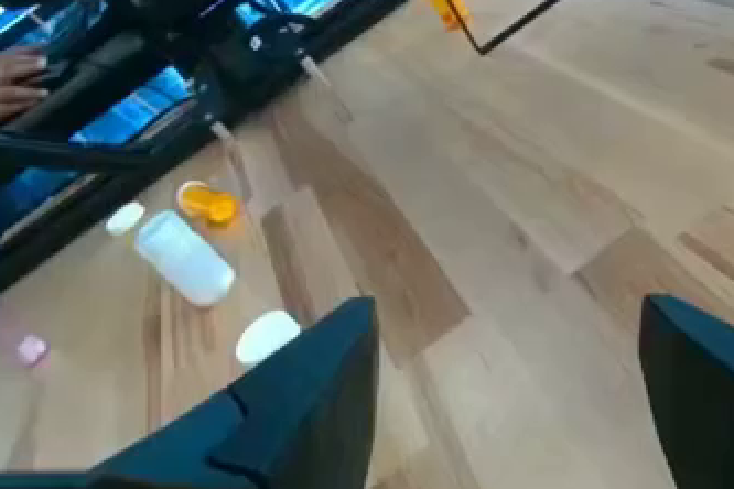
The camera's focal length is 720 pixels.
> Would a 20cm advance of the TCP along its approach vector fall short of the white cap at (126, 214)? Return a boolean.
True
> Tell me the sideways offset of the white cap at (126, 214) relative to the end effector. No need to be exact.
24cm left
